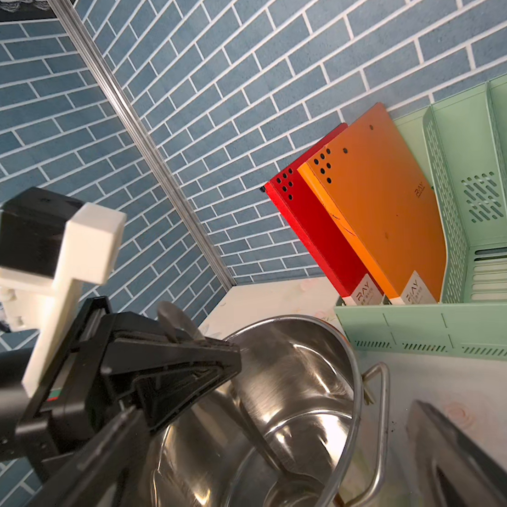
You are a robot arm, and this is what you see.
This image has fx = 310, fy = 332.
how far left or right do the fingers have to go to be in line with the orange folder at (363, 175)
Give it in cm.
right 13.1 cm

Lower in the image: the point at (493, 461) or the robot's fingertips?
the point at (493, 461)

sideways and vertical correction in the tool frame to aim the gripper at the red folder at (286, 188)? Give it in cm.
right 2.3 cm / down 4.6 cm

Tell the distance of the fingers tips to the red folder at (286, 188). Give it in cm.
36.9 cm

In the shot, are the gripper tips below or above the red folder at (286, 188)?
below

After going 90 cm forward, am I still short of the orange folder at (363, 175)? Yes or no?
no

